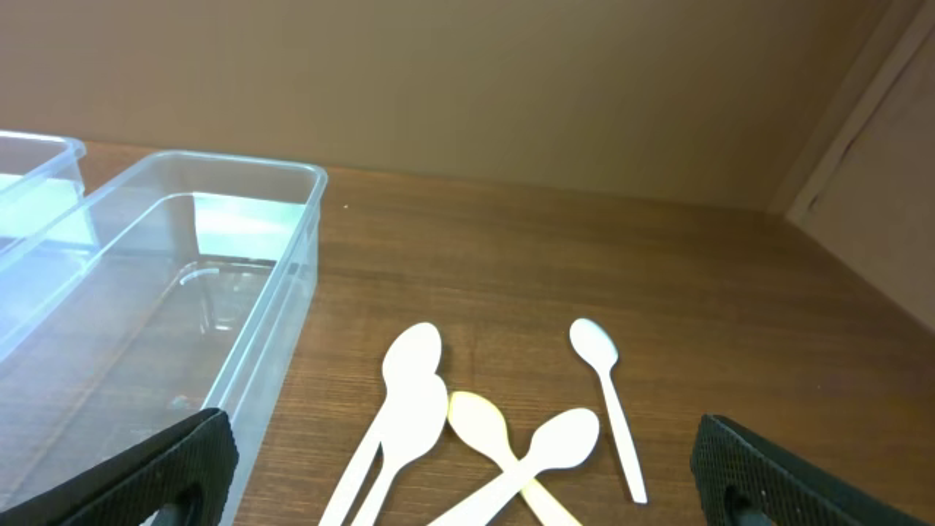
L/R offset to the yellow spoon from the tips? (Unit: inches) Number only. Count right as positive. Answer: 0.3
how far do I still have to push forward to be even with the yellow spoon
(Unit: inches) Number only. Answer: 6.5
